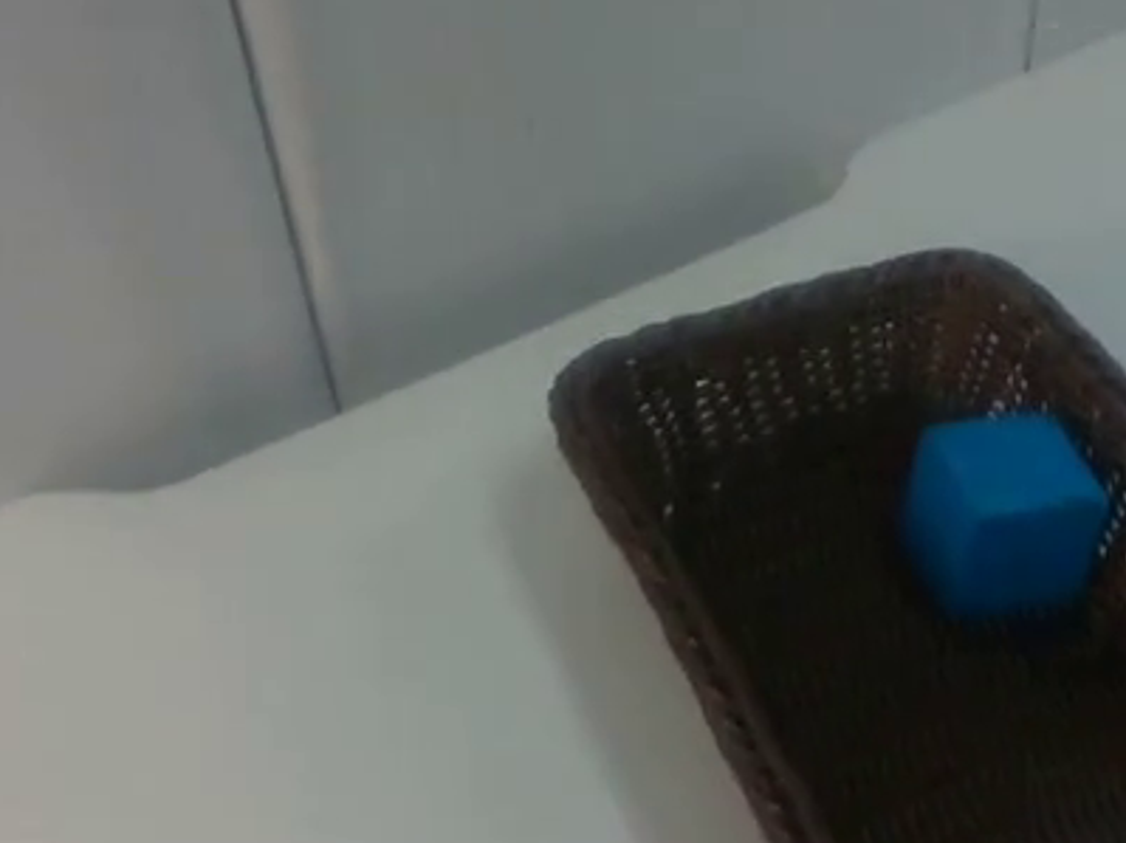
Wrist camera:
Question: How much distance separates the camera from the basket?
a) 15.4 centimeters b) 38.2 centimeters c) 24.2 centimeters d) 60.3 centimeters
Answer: d

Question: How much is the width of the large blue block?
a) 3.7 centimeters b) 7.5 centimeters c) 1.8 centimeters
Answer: b

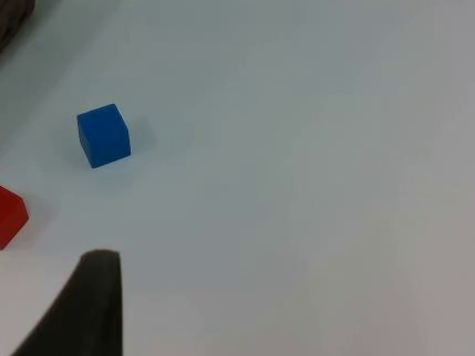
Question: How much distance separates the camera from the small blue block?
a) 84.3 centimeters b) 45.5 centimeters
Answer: b

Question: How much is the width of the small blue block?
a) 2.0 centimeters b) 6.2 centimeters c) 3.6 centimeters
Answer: c

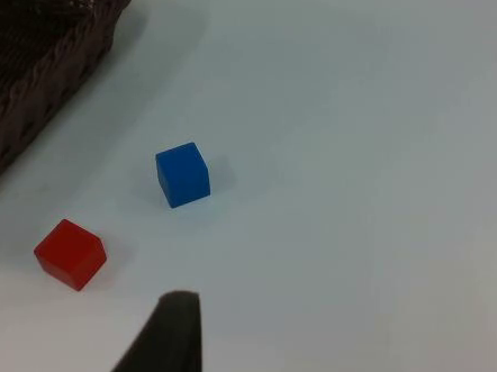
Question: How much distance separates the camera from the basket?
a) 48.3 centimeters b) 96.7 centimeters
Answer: a

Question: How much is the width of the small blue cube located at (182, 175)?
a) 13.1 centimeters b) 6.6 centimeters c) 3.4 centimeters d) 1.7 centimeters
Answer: c

